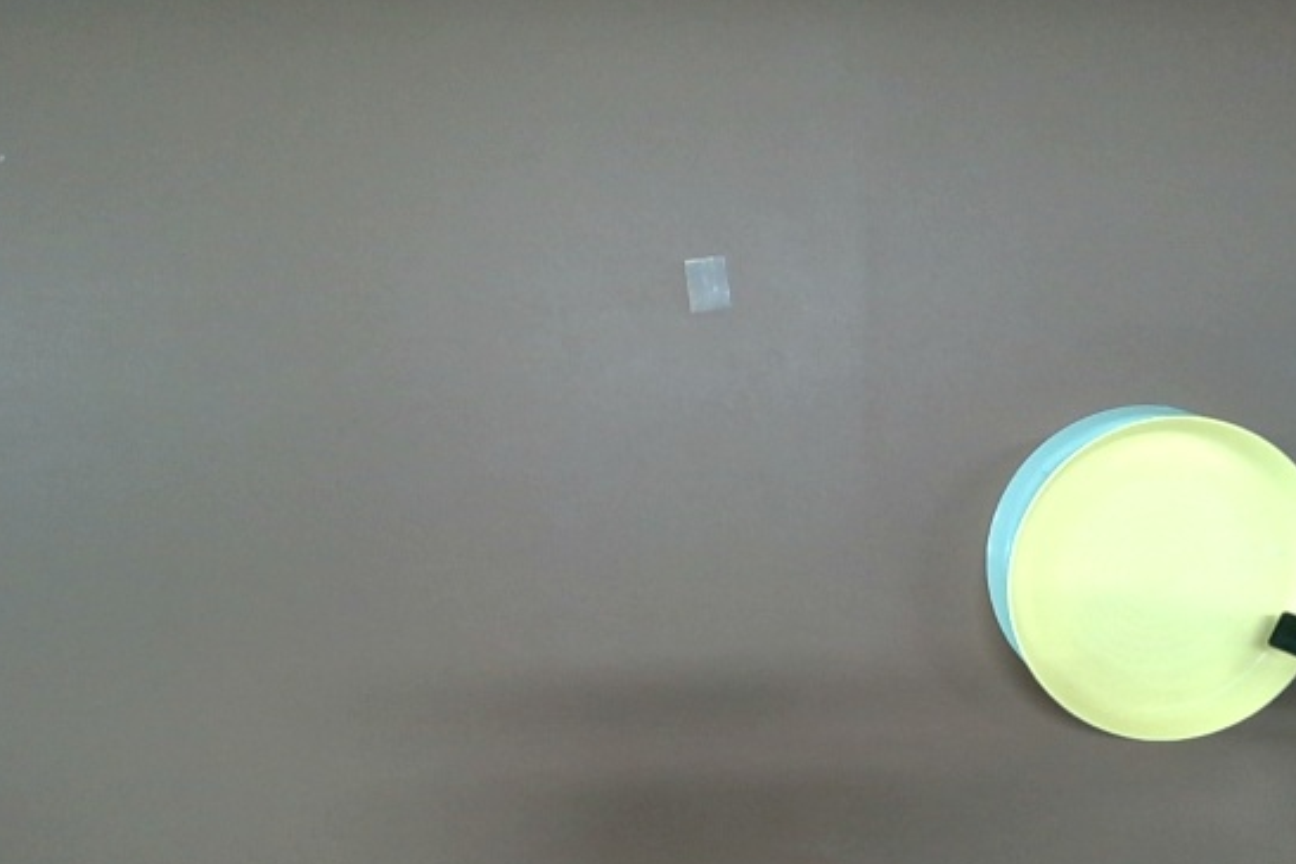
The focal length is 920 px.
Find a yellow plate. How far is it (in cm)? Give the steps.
Position in the image: (1164, 550)
Endpoints: (1096, 725), (1243, 431)
Size in pixels = √((1243 − 1096)² + (725 − 431)²) = 329 px
Actual size ≈ 18.2 cm
Distance from the camera = focal length × actual size ÷ size in pixels = 920 × 18.2 ÷ 329 = 50.9 cm
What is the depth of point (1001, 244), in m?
0.52
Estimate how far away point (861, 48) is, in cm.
50.9
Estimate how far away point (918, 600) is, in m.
0.55
